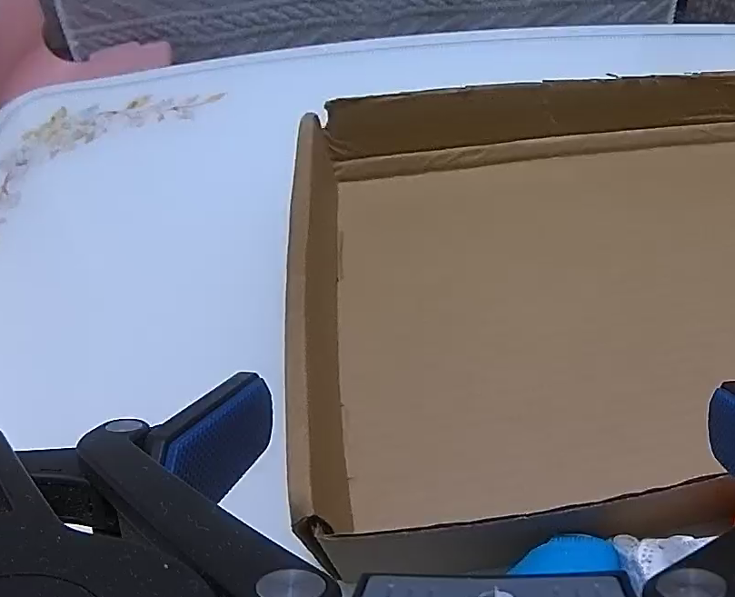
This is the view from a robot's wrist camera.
Q: What's the length of the vector from the blue plush at pixel <566, 556> to the white bench at pixel <89, 252>? Tell me briefly.
A: It's about 302 mm.
Q: How far does the blue plush at pixel <566, 556> lie from the point of view of this shot? Tell me briefly.
A: Estimated at 183 mm.
Q: Compute the depth of the white bench at pixel <89, 252> in camera coordinates. Tell me briefly.
A: 369 mm, roughly.
Q: Checking: how far is the point at <444, 435> from my camera right now? Tell me briefly.
A: That's 259 mm.
Q: How far is the point at <695, 19> from where the picture was taken? Tell me briefly.
A: 1144 mm or so.
Q: Which of the point at <362, 294> or the point at <149, 51> is the shorter distance from the camera? Tell me briefly.
A: The point at <362, 294>, it seems.
Q: Which one is closer up, the point at <560, 565> or the point at <546, 94>? Tell me briefly.
A: That would be the point at <560, 565>.
